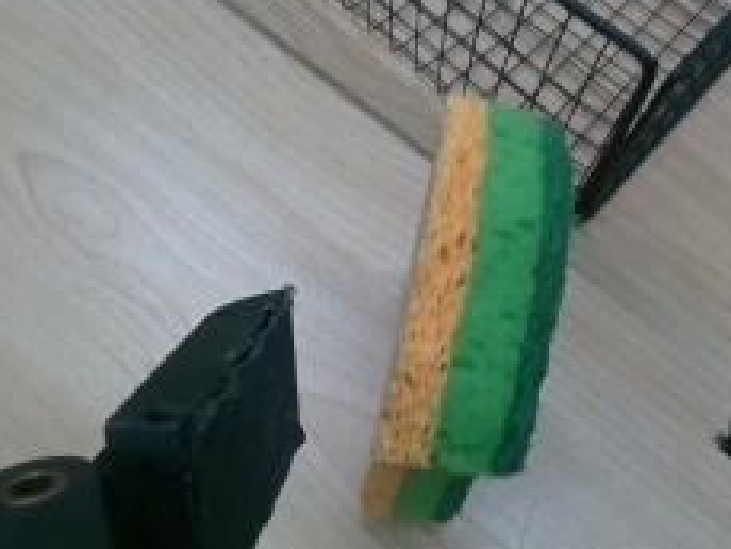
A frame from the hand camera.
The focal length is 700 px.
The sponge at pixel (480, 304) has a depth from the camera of 4.6 in.
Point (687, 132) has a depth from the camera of 10.2 in.
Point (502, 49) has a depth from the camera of 10.8 in.
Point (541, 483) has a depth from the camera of 7.9 in.
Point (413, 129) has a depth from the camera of 10.1 in.
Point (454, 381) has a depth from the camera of 4.5 in.
